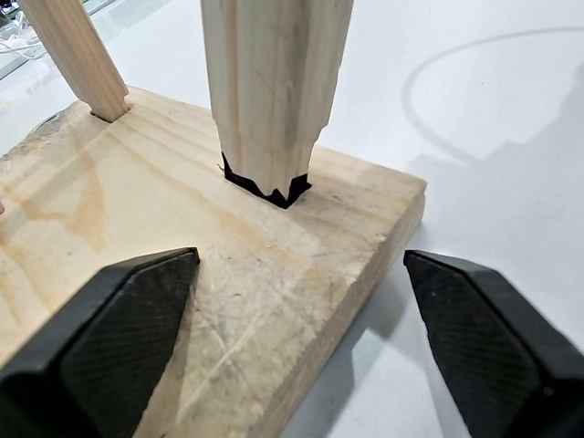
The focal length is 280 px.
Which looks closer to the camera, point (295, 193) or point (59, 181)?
point (295, 193)

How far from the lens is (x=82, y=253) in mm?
116

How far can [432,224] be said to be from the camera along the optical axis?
4.94 inches

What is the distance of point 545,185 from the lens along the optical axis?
12.4cm

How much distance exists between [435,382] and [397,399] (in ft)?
0.044

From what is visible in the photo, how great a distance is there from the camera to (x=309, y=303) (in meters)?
0.082

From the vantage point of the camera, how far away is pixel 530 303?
5.8cm

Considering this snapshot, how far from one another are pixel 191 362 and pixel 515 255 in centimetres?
12.4

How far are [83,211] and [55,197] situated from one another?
2.8 centimetres

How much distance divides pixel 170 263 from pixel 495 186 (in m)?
0.142

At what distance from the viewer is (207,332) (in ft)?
0.274

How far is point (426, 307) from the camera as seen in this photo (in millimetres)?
83

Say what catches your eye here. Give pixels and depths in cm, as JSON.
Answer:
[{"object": "seat board", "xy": [109, 209], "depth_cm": 12.8}]

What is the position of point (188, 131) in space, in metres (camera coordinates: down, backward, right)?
(-0.059, -0.152, -0.060)

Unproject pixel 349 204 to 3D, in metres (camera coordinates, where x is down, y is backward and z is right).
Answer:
(-0.012, -0.100, 0.019)

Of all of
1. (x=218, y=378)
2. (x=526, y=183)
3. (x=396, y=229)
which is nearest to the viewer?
(x=218, y=378)

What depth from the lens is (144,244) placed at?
0.365ft
